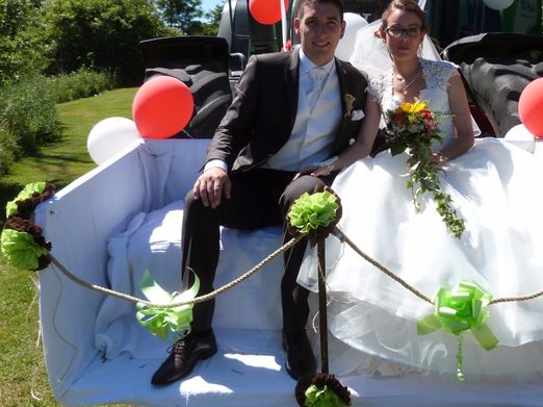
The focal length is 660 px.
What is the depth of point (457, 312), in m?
2.119
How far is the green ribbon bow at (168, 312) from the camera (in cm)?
236.1
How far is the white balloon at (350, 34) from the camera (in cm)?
417.2
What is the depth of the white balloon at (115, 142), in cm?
370.1
